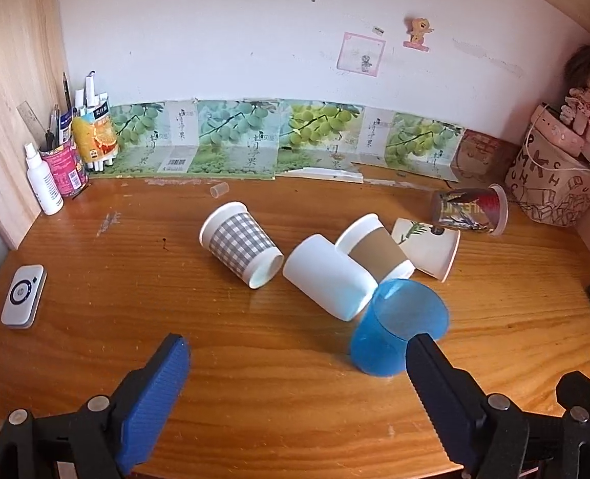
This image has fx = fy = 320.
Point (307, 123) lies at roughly 55.4 cm from the camera.
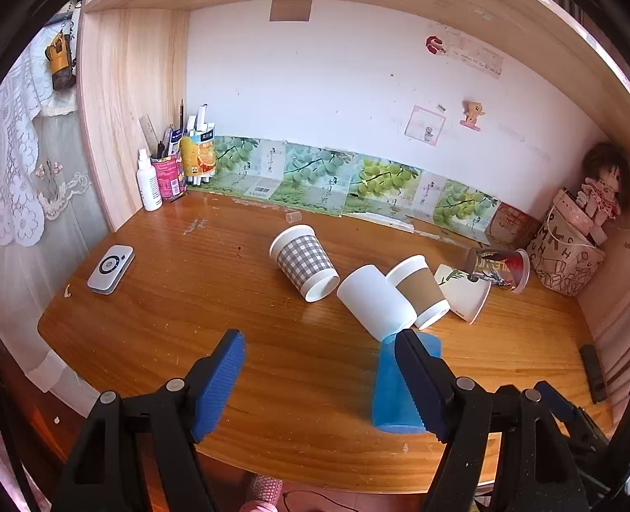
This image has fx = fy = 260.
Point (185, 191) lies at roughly 51.7 cm from the camera.
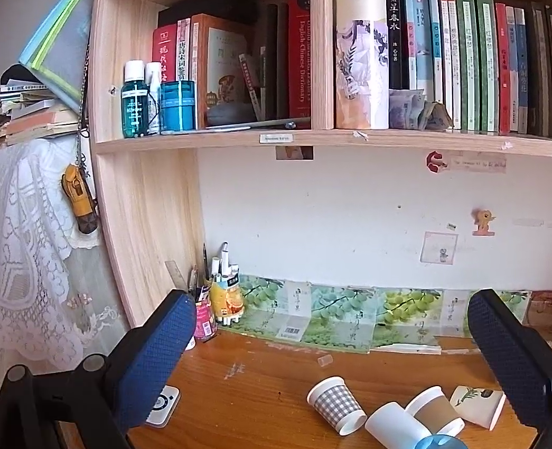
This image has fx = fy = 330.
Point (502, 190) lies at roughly 52.1 cm from the camera.
